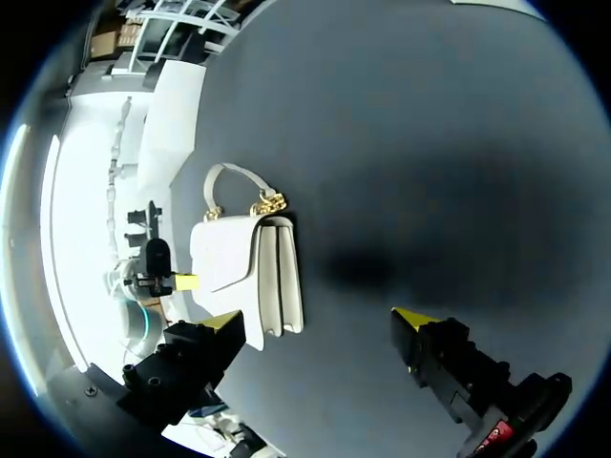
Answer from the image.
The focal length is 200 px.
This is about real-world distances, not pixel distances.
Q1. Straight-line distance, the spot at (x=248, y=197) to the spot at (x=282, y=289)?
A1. Looks like 13.1cm.

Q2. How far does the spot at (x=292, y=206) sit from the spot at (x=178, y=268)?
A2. That's roughly 62.8cm.

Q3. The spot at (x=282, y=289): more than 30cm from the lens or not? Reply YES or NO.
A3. NO

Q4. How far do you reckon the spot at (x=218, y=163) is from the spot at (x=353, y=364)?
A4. Around 36.3cm, point to point.

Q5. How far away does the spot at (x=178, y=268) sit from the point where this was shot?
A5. Roughly 59.6cm from the viewpoint.

